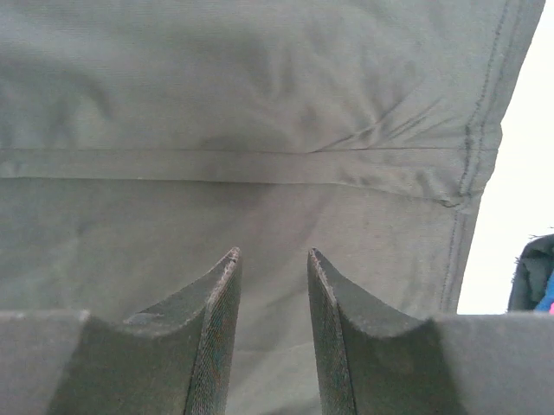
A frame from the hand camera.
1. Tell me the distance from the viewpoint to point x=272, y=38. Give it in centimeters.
17.3
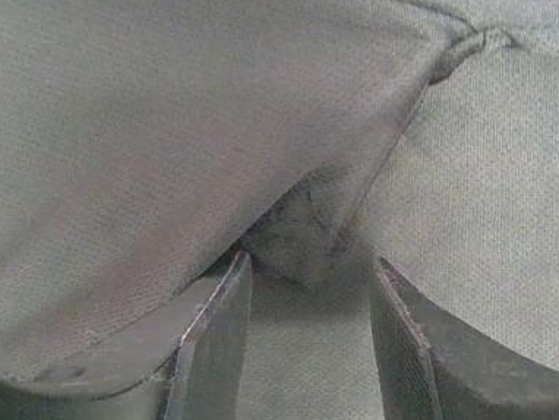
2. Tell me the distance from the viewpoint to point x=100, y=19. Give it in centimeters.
13.4
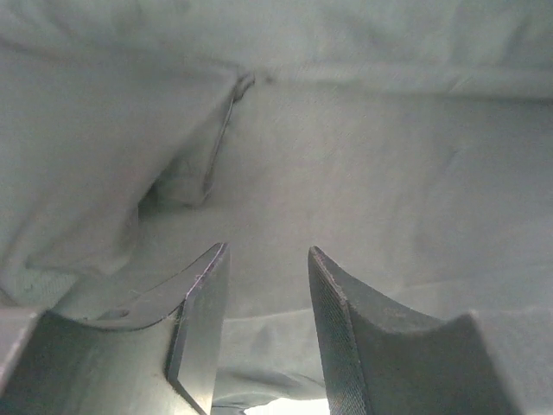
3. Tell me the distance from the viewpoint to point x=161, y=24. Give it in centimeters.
15.6
